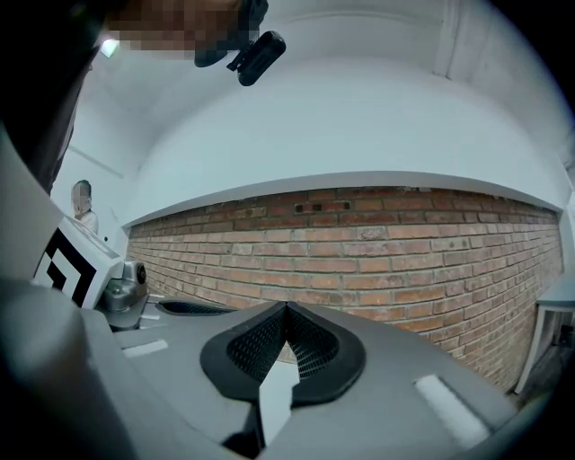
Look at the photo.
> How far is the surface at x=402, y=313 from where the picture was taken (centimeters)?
34.2 cm
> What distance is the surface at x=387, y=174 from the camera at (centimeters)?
36.4 cm
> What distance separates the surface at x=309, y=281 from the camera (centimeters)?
46.6 cm
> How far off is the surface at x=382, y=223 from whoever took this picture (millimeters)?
441 mm
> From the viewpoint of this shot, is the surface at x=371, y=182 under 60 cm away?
yes
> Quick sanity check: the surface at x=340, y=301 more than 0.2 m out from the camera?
yes
